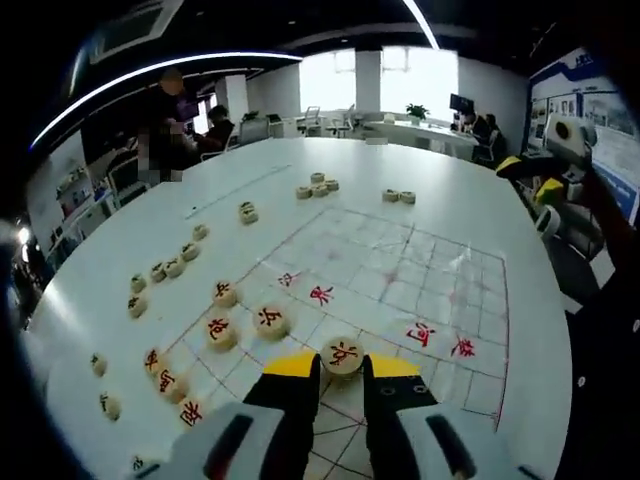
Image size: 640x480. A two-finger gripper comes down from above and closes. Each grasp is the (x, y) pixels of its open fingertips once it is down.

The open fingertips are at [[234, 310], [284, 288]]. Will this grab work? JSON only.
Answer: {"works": false, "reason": "misses"}

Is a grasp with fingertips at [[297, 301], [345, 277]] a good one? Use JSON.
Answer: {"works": false, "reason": "misses"}

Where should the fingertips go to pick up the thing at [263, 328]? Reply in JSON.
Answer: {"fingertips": [[243, 336], [298, 310]]}

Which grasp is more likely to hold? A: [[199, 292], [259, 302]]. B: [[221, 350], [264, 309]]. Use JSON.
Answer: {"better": "A", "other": "misses"}

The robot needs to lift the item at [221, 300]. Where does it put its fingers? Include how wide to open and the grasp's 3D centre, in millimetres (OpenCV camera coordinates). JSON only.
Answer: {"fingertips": [[205, 309], [246, 284]], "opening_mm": 46, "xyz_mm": [-98, 34, 169]}

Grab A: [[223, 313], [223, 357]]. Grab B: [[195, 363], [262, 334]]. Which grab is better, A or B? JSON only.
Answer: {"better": "A", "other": "slips"}

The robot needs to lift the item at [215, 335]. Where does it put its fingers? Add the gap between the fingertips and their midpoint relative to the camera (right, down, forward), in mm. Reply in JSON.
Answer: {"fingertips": [[201, 353], [243, 315]], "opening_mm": 49, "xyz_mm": [-88, 59, 140]}

